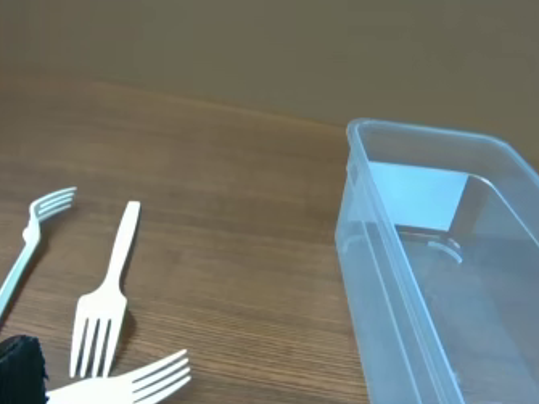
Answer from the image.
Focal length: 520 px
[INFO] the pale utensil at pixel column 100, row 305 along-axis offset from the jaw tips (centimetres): 18
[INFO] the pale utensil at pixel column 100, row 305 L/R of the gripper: left
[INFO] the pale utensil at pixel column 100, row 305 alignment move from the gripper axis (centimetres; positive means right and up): [-12, -14]
